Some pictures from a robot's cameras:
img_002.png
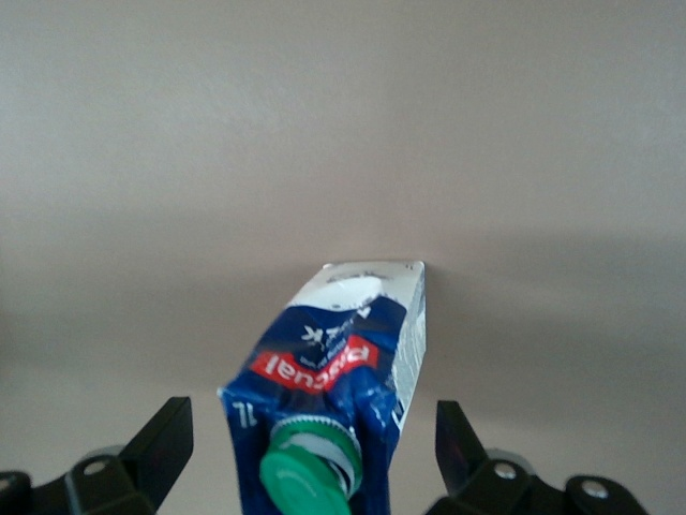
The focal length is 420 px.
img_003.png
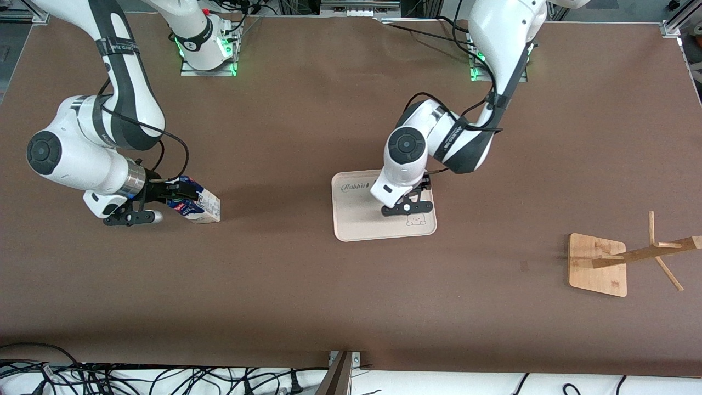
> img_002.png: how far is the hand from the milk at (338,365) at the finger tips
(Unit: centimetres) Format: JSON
{"result_cm": 2.5}
